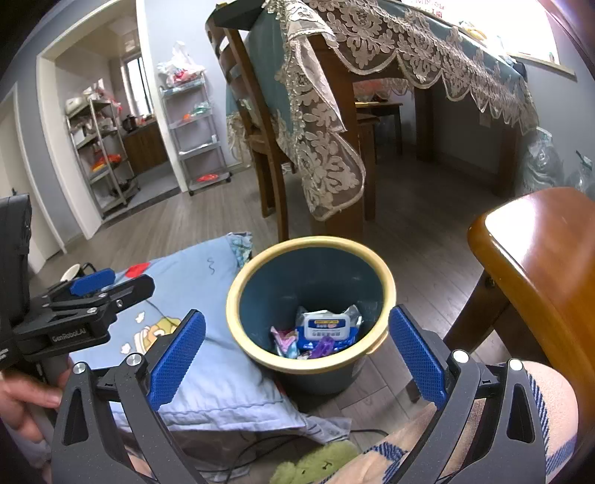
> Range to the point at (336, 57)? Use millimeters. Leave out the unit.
282
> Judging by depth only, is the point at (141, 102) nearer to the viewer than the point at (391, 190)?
No.
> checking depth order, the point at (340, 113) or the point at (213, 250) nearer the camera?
point at (340, 113)
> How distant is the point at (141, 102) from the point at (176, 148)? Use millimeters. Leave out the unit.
2938
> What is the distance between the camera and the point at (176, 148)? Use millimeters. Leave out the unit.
1454
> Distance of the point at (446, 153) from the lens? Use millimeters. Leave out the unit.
1289
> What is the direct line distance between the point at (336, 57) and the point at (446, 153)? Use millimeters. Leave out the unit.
1455
